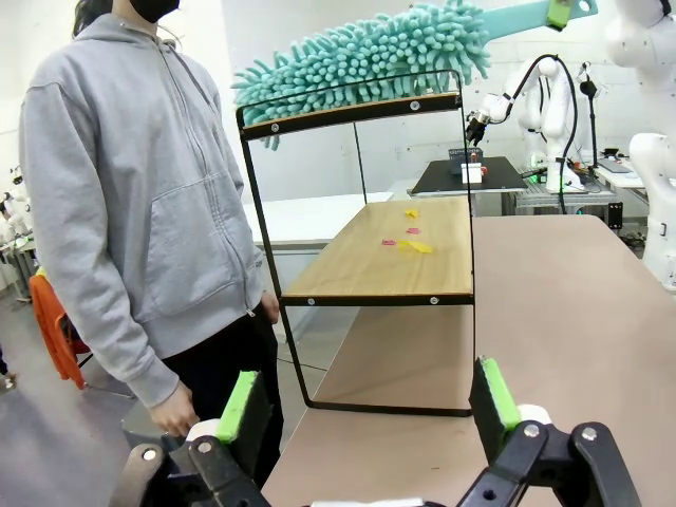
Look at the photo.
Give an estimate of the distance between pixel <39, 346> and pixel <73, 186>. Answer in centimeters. 297.1 centimeters
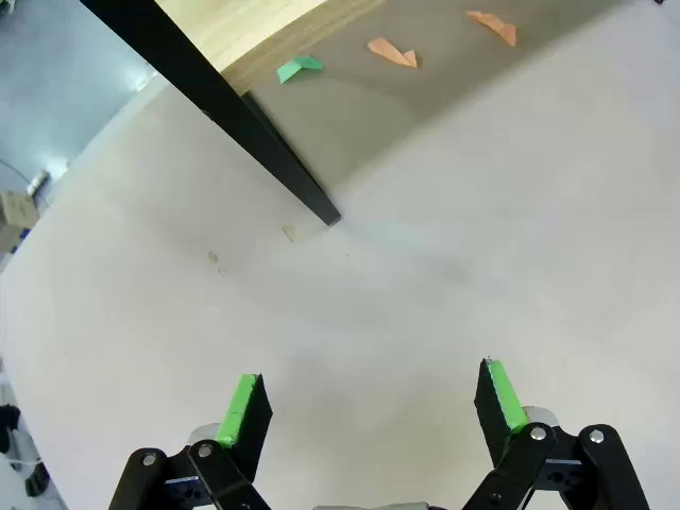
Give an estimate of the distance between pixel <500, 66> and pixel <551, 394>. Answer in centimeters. 23.4 centimeters
